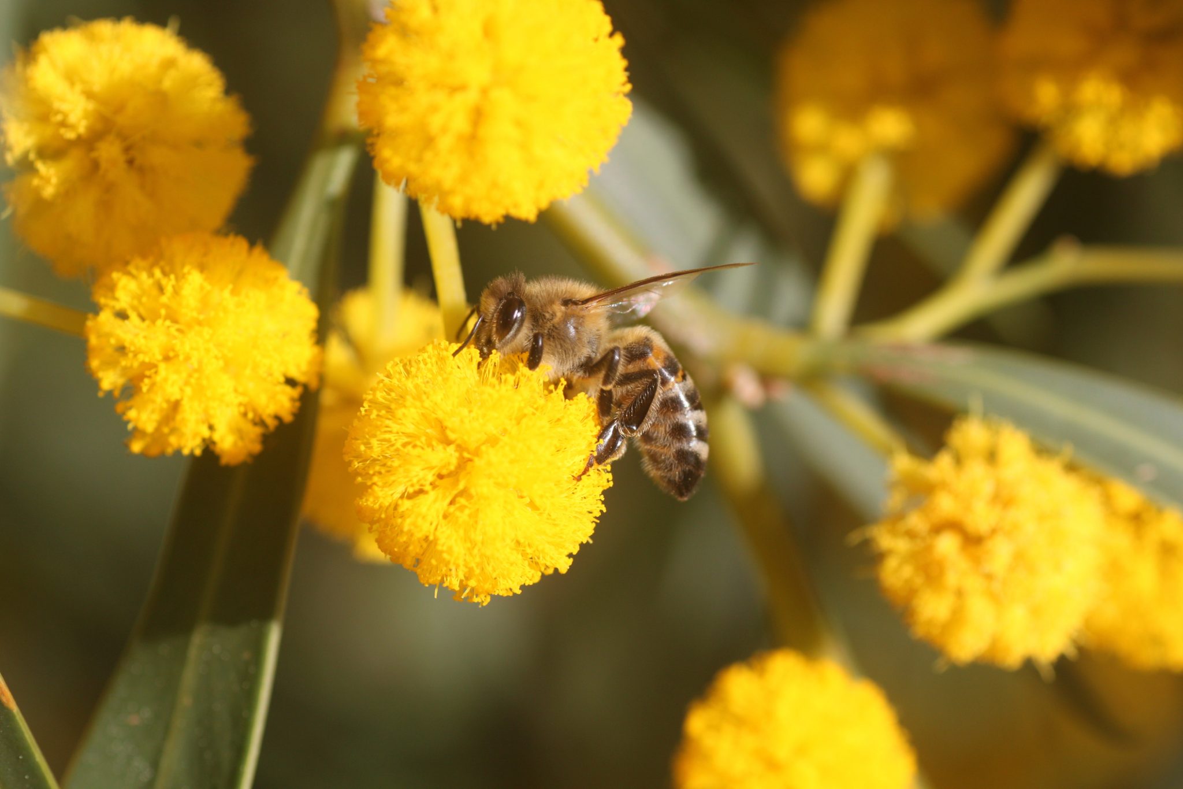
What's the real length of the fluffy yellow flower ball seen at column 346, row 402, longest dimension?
1.2 centimeters

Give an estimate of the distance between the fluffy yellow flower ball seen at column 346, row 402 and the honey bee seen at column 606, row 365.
1.2 centimeters

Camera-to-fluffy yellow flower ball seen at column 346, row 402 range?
7.3 centimeters

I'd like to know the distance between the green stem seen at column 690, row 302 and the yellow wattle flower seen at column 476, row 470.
2.9 centimeters

